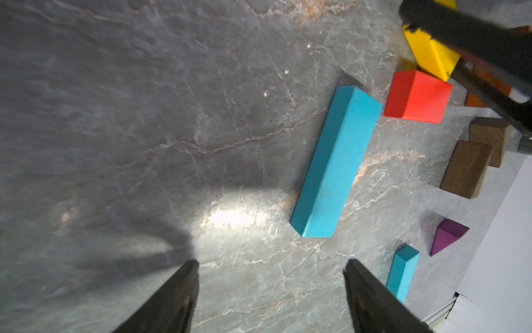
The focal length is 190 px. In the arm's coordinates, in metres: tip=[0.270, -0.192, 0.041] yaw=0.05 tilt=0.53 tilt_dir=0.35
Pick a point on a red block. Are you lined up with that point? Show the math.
Red block: pixel (420, 94)
Where the gripper would land: (247, 238)
Gap right in the image ≈ 0.125 m
Gap up in the image ≈ 0.080 m
Image right, in the arm's axes = (cos(yaw), sin(yaw)) = (cos(0.05), sin(0.05)) = (0.999, 0.050)
Image up, in the arm's axes = (-sin(yaw), cos(yaw)) = (-0.050, 0.999)
Move = gap right · image right + gap up · image up = 0.125 · (0.999, 0.050) + 0.080 · (-0.050, 0.999) = (0.121, 0.086) m
Goal = tip + move = (0.270, -0.192) + (0.121, 0.086) = (0.391, -0.106) m
Length of the move = √(0.121² + 0.086²) = 0.148 m
Lined up (within 0.02 m)? 0.148 ≥ 0.02, so no
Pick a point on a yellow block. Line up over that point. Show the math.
Yellow block: pixel (436, 58)
Where the gripper would land: (247, 238)
Gap right in the image ≈ 0.137 m
Gap up in the image ≈ 0.102 m
Image right, in the arm's axes = (cos(yaw), sin(yaw)) = (cos(0.05), sin(0.05)) = (0.999, 0.050)
Image up, in the arm's axes = (-sin(yaw), cos(yaw)) = (-0.050, 0.999)
Move = gap right · image right + gap up · image up = 0.137 · (0.999, 0.050) + 0.102 · (-0.050, 0.999) = (0.132, 0.109) m
Goal = tip + move = (0.270, -0.192) + (0.132, 0.109) = (0.402, -0.083) m
Length of the move = √(0.132² + 0.109²) = 0.171 m
Already lined up (within 0.02 m)? 0.171 ≥ 0.02, so no
